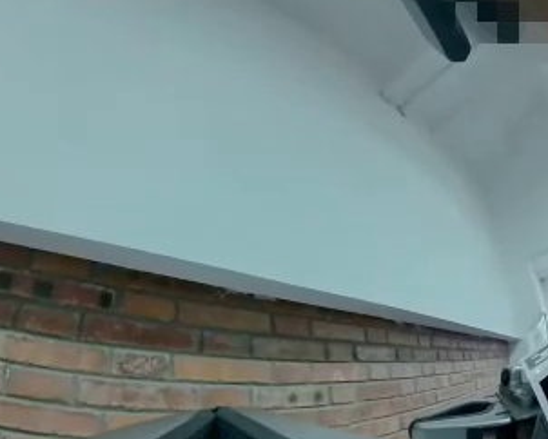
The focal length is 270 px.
Euclidean distance point (x=362, y=300) to point (x=11, y=421) (metres) ... 0.792
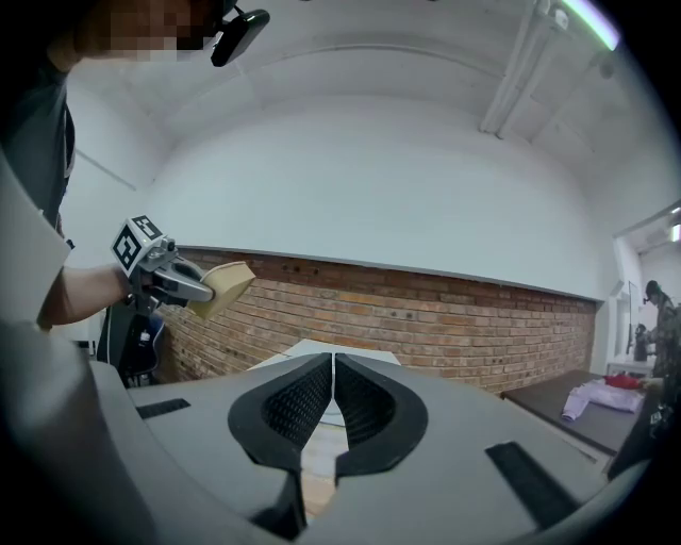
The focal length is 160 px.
Euclidean distance point (x=277, y=379) to point (x=460, y=342) (metres) ... 1.052
